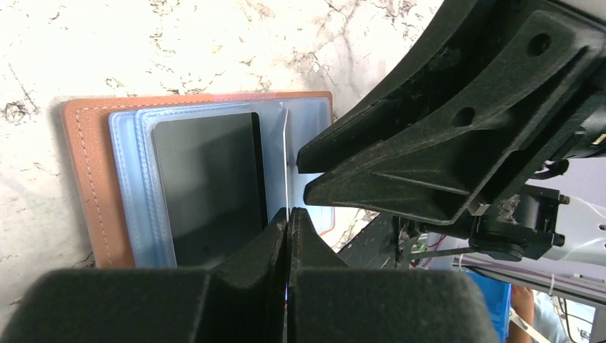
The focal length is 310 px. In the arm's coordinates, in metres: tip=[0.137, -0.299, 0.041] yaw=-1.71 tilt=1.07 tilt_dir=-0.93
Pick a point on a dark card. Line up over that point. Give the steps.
Dark card: pixel (206, 185)
Where the gripper would land: (256, 204)
Gap right in the picture ~ -0.030 m
Gap up in the picture ~ 0.016 m
Picture right, in the arm's axes = (cos(yaw), sin(yaw)) = (cos(-1.71), sin(-1.71)) = (-0.139, -0.990)
Picture up, in the arm's axes = (-sin(yaw), cos(yaw)) = (0.990, -0.139)
Move = gap right * picture right + gap up * picture up = -0.030 * (-0.139, -0.990) + 0.016 * (0.990, -0.139) = (0.020, 0.027) m
New position = tip + move = (0.137, -0.299) + (0.020, 0.027) = (0.157, -0.272) m
Length of the move = sqrt(0.020**2 + 0.027**2) = 0.034 m
Lined up to begin with (within 0.02 m)? 0.034 >= 0.02, so no
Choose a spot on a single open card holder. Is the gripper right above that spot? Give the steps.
Single open card holder: pixel (89, 185)
Where the gripper would land: (256, 204)
Gap right in the picture ~ -0.072 m
Gap up in the picture ~ 0.023 m
Picture right, in the arm's axes = (cos(yaw), sin(yaw)) = (cos(-1.71), sin(-1.71)) = (-0.139, -0.990)
Picture up, in the arm's axes = (-sin(yaw), cos(yaw)) = (0.990, -0.139)
Move = gap right * picture right + gap up * picture up = -0.072 * (-0.139, -0.990) + 0.023 * (0.990, -0.139) = (0.033, 0.068) m
New position = tip + move = (0.137, -0.299) + (0.033, 0.068) = (0.170, -0.231) m
Length of the move = sqrt(0.033**2 + 0.068**2) = 0.076 m
Lined up (within 0.02 m)? 0.076 >= 0.02, so no
